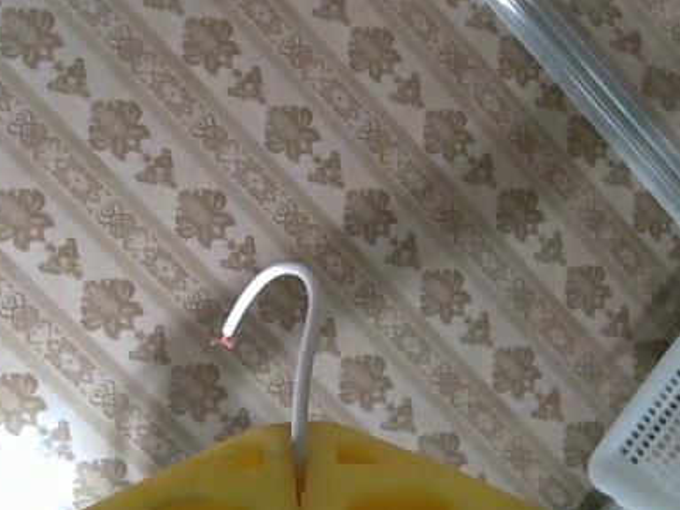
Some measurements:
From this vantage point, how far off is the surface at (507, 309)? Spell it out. eighty-seven centimetres
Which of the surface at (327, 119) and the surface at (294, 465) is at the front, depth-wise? the surface at (294, 465)
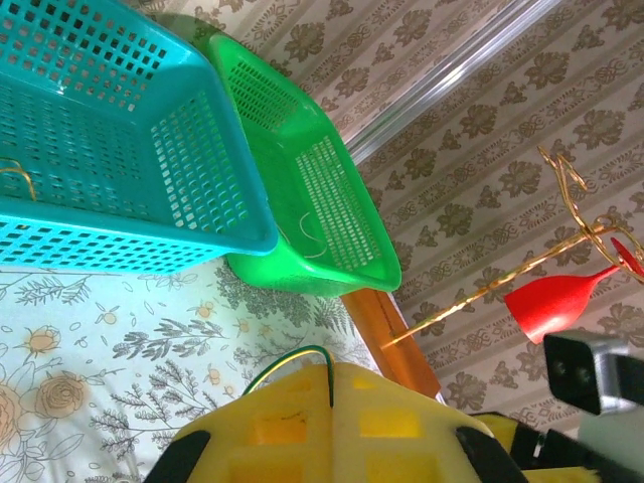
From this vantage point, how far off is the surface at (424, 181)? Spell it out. seventy-nine centimetres
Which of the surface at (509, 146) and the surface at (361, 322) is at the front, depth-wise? the surface at (361, 322)
